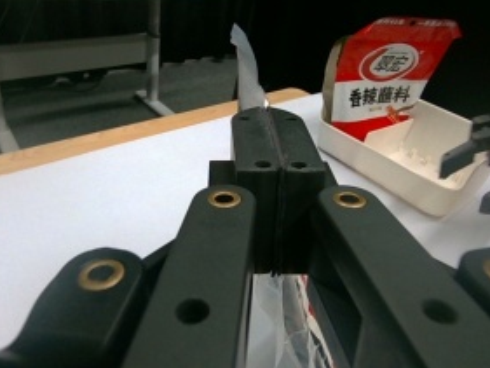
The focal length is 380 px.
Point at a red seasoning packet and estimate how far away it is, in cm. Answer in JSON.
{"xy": [394, 51], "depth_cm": 51.6}
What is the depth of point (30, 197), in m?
0.41
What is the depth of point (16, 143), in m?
1.60
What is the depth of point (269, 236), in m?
0.09
